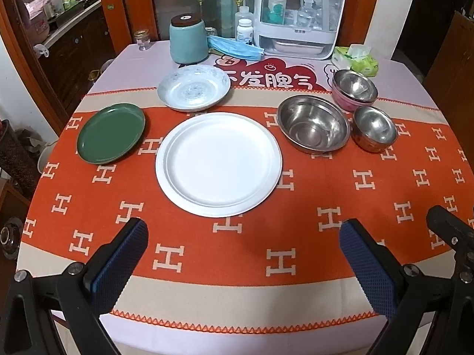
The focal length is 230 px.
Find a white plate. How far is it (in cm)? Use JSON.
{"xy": [218, 164], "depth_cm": 41.9}
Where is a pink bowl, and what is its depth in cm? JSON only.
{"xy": [348, 104], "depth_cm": 48.1}
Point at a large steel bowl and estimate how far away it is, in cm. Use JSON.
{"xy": [312, 124], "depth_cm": 48.3}
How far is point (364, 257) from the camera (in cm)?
8.4
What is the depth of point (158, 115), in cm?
49.9
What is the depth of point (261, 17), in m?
0.569
